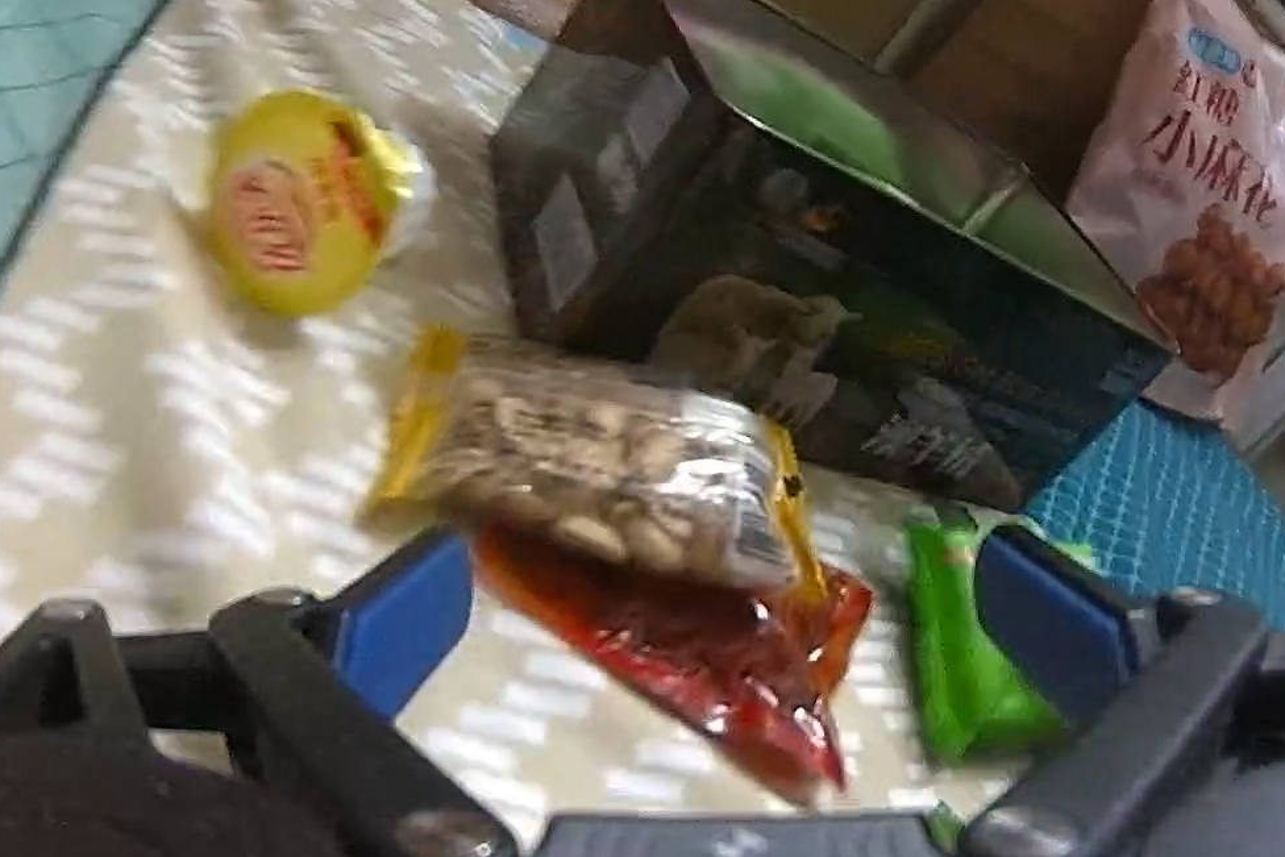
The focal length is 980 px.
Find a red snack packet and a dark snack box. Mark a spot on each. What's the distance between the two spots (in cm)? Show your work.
Red snack packet: at (752, 665), depth ~ 19.4 cm
Dark snack box: at (730, 208), depth ~ 21.7 cm
Gap in the image plane ~ 9.6 cm
Depth gap = 21.7 - 19.4 = 2.3 cm
Distance = sqrt(gap in the image plane**2 + depth gap**2) = sqrt(9.6**2 + 2.3**2) = 9.9 cm
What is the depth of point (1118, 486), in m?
0.401
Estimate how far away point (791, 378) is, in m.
0.257
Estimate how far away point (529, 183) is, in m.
0.271
